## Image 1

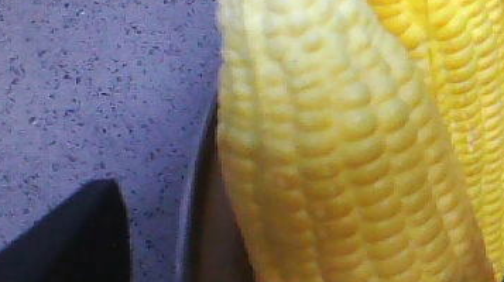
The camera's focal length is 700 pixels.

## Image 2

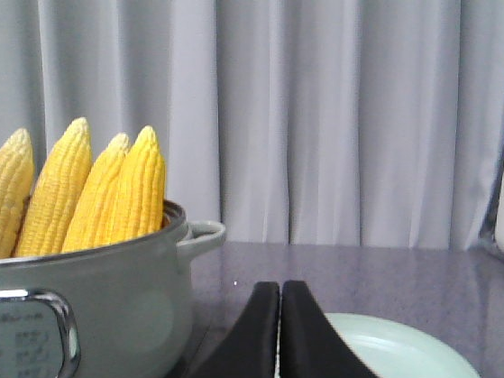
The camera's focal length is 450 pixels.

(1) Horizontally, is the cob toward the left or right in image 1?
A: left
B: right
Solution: B: right
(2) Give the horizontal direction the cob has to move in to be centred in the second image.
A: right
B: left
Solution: A: right
